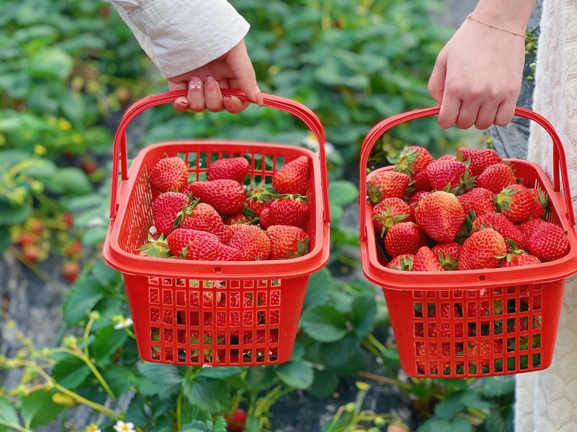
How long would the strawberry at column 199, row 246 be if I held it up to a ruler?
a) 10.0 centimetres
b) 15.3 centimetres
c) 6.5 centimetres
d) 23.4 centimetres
c) 6.5 centimetres
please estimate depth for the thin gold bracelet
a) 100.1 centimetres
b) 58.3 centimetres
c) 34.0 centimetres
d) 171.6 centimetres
a) 100.1 centimetres
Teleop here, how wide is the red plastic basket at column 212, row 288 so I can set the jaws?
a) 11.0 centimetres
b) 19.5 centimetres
b) 19.5 centimetres
